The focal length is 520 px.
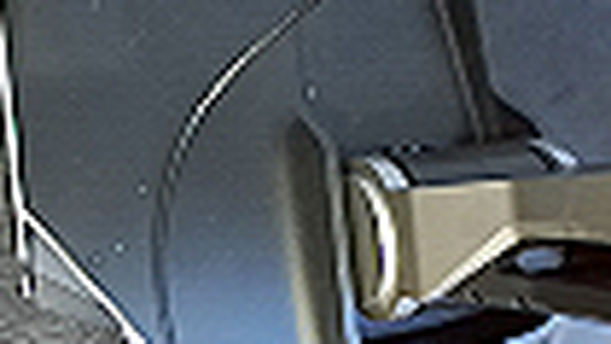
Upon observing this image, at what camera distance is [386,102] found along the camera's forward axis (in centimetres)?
50.5

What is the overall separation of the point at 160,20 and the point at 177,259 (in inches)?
7.39

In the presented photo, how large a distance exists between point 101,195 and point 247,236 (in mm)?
112

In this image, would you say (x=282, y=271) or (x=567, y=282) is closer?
(x=567, y=282)

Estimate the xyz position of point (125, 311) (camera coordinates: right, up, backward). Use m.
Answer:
(-0.130, -0.101, -0.365)

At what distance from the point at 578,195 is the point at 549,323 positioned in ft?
0.862

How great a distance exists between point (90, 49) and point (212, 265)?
0.608ft

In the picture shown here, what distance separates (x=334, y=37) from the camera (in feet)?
1.669

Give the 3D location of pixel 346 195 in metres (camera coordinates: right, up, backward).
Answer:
(0.031, -0.018, -0.397)

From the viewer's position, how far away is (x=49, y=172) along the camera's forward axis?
0.369 metres

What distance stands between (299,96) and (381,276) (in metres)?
0.170

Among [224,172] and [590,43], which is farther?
[590,43]

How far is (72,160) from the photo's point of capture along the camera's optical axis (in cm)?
37.5

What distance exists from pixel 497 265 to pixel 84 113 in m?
0.302

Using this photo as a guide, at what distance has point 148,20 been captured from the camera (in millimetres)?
416

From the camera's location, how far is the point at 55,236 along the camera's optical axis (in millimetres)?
361

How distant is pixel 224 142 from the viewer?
41.5 cm

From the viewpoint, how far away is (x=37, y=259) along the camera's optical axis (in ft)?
1.187

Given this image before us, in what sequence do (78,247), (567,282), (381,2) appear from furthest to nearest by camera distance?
(381,2) → (78,247) → (567,282)

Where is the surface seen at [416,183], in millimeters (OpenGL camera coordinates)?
(75, -8, -358)

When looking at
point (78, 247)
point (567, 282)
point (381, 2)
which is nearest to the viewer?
point (567, 282)

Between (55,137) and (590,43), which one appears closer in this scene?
(55,137)

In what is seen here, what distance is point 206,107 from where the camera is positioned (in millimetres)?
418
